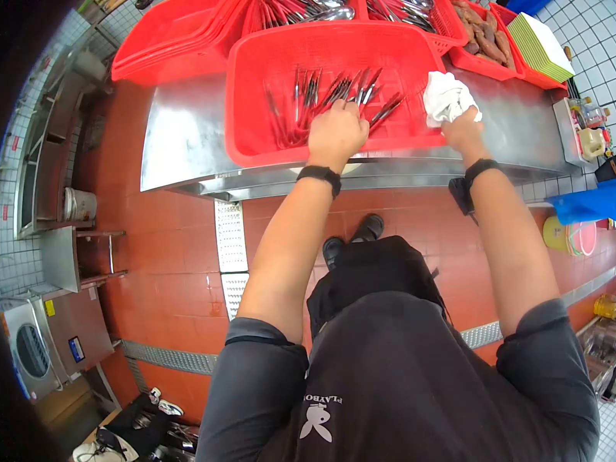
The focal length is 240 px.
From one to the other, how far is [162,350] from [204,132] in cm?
186.6

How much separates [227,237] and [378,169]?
0.997 meters

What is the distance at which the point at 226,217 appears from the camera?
4.712 feet

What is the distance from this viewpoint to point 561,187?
2.286ft

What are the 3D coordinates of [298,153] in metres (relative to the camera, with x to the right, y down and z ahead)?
(-0.023, -0.157, 0.466)

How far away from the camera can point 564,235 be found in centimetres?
105.8

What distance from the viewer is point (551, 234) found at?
1.228 meters

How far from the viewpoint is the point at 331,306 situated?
53.0 centimetres

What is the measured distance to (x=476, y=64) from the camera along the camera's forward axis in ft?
1.530

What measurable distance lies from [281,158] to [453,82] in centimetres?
40.4

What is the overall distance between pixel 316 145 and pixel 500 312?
362mm

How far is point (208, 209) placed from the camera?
1.461 m

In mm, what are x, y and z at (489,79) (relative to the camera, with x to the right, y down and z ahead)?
(629, -581, 540)

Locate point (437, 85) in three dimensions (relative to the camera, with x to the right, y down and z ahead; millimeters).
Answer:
(258, -319, 378)

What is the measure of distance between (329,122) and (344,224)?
1.106 metres

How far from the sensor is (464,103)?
35.2cm

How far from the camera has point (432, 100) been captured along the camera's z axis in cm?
40.3

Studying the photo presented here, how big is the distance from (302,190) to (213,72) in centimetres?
57.3
